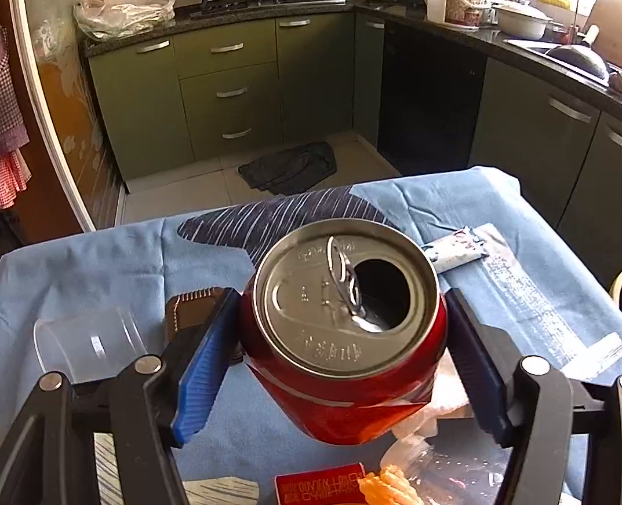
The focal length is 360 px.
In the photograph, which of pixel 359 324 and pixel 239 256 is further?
pixel 239 256

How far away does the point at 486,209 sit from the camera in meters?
0.37

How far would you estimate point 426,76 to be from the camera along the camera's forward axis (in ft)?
3.67

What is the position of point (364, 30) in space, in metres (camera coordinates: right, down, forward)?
(0.233, -1.008, 1.385)

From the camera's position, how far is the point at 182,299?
0.29 m

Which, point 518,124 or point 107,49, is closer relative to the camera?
point 518,124

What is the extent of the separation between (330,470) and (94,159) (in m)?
1.52

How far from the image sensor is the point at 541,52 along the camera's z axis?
0.75 m

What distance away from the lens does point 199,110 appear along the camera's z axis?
4.978 ft

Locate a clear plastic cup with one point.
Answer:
(83, 345)

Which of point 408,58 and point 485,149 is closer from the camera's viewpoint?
point 485,149

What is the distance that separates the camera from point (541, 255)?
32.3 cm

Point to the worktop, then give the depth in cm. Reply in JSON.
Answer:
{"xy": [72, 255], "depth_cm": 33.2}

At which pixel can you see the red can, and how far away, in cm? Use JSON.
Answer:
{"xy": [344, 337], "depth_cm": 9.5}

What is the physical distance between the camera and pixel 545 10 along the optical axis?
0.93 m

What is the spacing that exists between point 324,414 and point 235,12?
64.80 inches

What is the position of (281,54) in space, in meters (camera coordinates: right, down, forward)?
(-0.152, -0.905, 1.458)

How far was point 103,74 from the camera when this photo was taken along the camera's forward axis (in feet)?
4.02

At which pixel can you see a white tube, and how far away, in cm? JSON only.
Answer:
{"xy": [453, 252], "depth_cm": 31.8}

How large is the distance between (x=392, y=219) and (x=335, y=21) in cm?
148.4

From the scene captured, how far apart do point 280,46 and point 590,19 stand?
1340 millimetres
